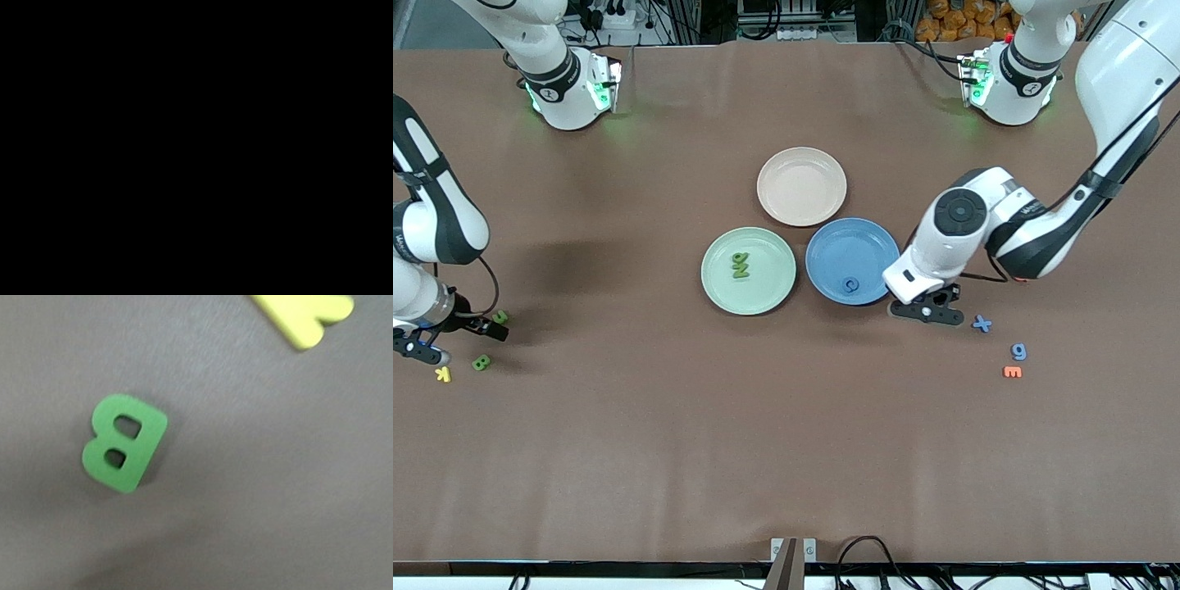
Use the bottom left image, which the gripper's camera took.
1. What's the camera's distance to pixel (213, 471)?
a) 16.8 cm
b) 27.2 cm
a)
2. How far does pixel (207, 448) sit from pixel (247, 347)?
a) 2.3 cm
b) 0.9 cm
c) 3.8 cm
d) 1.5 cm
c)
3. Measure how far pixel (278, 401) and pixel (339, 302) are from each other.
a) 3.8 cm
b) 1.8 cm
a)
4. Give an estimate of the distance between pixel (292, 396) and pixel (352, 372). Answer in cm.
2.3 cm
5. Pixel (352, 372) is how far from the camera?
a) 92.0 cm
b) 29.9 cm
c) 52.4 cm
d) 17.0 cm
d)
